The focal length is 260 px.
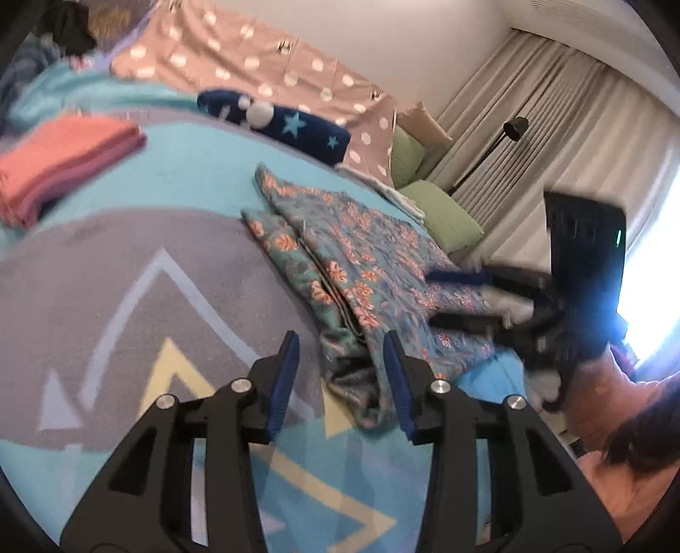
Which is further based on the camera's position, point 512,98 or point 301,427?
point 512,98

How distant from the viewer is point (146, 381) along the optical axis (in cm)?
8.2

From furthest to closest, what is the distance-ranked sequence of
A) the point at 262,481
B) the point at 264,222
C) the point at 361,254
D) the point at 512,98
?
the point at 512,98, the point at 361,254, the point at 264,222, the point at 262,481

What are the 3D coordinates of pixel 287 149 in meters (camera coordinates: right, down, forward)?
(-0.103, -0.233, 0.461)

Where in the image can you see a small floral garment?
(361,272)

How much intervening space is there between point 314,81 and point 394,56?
61.5 centimetres

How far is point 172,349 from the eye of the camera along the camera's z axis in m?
0.102

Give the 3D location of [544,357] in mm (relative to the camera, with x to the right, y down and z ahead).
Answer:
(111, 48, 106)

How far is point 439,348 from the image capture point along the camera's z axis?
0.208 meters

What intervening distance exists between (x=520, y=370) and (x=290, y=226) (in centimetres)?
35.9

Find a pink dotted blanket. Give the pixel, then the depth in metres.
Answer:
(255, 64), 0.818 metres

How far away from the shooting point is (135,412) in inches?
2.73

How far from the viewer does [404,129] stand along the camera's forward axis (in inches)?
58.24

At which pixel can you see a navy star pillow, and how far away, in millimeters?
[289, 128], 492 millimeters

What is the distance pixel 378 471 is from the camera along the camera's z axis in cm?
11.0

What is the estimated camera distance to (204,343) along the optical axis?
0.114 meters

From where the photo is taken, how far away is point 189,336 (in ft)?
0.367

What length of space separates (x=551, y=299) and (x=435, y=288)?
203 mm

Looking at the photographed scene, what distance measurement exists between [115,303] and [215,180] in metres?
0.173

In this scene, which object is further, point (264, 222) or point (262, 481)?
point (264, 222)
